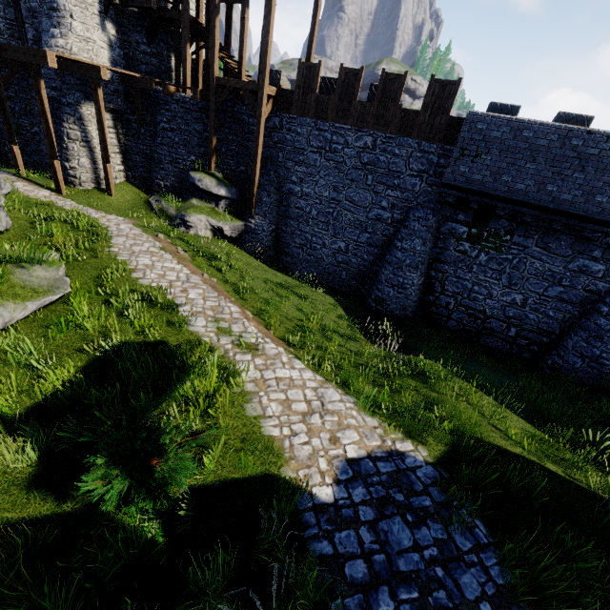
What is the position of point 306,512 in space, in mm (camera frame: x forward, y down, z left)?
(4484, 3048, -21)

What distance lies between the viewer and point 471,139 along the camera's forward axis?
11727 mm

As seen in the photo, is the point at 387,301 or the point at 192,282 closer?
the point at 192,282

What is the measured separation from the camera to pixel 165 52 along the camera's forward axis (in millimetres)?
19188

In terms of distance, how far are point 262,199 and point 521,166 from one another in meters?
11.6

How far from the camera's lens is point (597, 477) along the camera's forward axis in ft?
21.0

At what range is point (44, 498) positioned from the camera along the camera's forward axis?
13.2ft

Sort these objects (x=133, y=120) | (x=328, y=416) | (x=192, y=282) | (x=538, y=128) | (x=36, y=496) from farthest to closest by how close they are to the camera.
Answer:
(x=133, y=120) > (x=538, y=128) > (x=192, y=282) > (x=328, y=416) > (x=36, y=496)

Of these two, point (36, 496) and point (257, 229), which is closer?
point (36, 496)

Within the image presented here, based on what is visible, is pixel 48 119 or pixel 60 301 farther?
pixel 48 119

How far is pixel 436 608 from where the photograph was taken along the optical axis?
12.5ft

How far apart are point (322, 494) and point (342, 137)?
47.6 ft

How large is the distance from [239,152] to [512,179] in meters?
13.2

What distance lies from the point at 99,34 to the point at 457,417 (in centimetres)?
2316

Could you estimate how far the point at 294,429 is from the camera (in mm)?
5719

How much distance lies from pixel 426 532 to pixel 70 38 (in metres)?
23.8

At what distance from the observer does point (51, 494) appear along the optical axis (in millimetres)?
4086

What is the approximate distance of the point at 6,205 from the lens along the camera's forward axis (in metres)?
11.0

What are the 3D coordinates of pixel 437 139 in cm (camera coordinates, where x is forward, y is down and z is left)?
(1256, -681, -544)

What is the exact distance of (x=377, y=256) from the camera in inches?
612

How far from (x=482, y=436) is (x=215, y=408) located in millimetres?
5636

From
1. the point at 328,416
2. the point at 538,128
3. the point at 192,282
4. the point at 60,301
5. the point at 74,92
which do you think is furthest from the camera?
the point at 74,92

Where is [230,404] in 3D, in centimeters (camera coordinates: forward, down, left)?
(591, 193, 145)
